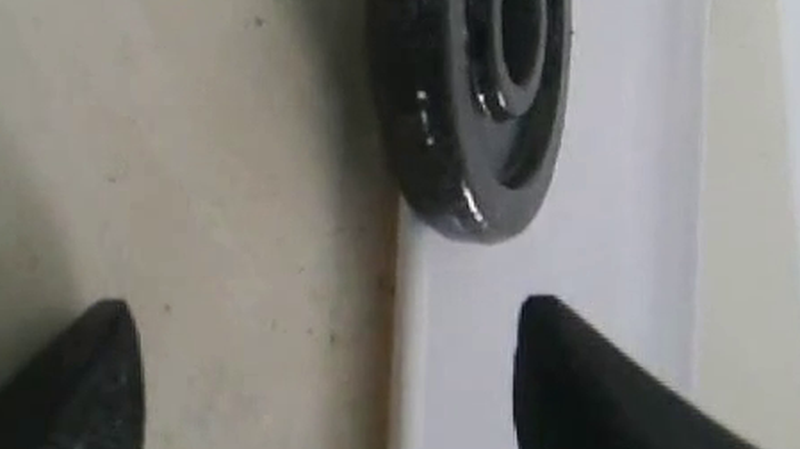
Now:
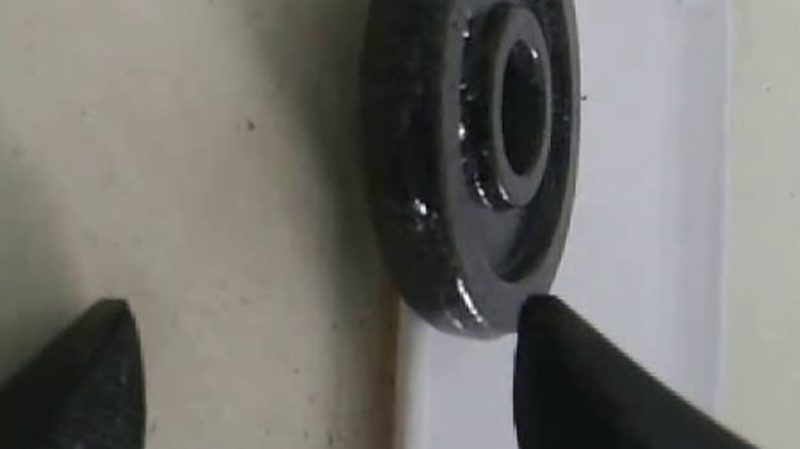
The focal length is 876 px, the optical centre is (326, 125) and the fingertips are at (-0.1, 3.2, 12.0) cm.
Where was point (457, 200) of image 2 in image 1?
[460, 95]
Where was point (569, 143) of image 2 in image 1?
[561, 60]
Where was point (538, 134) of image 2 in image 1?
[534, 48]
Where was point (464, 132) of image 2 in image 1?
[467, 34]
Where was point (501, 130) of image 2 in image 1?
[501, 38]
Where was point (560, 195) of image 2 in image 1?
[553, 107]
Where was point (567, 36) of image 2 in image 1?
out of view
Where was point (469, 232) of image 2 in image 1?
[471, 132]
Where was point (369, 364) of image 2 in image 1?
[371, 267]
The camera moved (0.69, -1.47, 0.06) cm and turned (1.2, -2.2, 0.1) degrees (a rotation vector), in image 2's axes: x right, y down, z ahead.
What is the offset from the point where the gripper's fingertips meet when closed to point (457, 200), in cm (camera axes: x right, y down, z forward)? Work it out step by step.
Same point in image 1: (460, 95)
Lens distortion: small
Without the rotation = (460, 95) rotated by (-1.2, 2.2, -0.1) degrees = (495, 113)
Shift in y = 113 - 200 = -87 px
Pixels from centre = 113 - 125 = -12 px
Depth = (focal length * move down - pixels from centre * move ahead) / shift = (876 * (-1.47) - (-12) * 0.06) / (-87) = (-1287.72 - (-0.72)) / (-87) = -1287 / (-87) = 14.8 cm
Right of the camera = (x - centre x) * depth / focal length = (457 - 326) * 14.8 / 876 = 2.2 cm
Down from the camera = (y - centre y) * depth / focal length = (200 - 125) * 14.8 / 876 = 1.3 cm
Offset = (right, down, depth) - fingertips = (2.2, 1.3, 14.8) - (-0.1, 3.2, 12.0) = (2.3, -1.9, 2.8) cm
Between the fingers? no
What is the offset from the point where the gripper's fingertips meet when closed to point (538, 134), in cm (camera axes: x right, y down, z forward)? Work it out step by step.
Same point in image 1: (534, 48)
Lens distortion: small
Without the rotation = (534, 48) rotated by (-1.2, 2.2, -0.1) degrees = (569, 65)
Shift in y = 65 - 134 = -69 px
Pixels from centre = 65 - 125 = -60 px
Depth = (focal length * move down - pixels from centre * move ahead) / shift = (876 * (-1.47) - (-60) * 0.06) / (-69) = (-1287.72 - (-3.6)) / (-69) = -1284.12 / (-69) = 18.6 cm
Right of the camera = (x - centre x) * depth / focal length = (538 - 326) * 18.6 / 876 = 4.5 cm
Down from the camera = (y - centre y) * depth / focal length = (134 - 125) * 18.6 / 876 = 0.2 cm
Offset = (right, down, depth) - fingertips = (4.5, 0.2, 18.6) - (-0.1, 3.2, 12.0) = (4.6, -3.0, 6.6) cm
Between the fingers? no
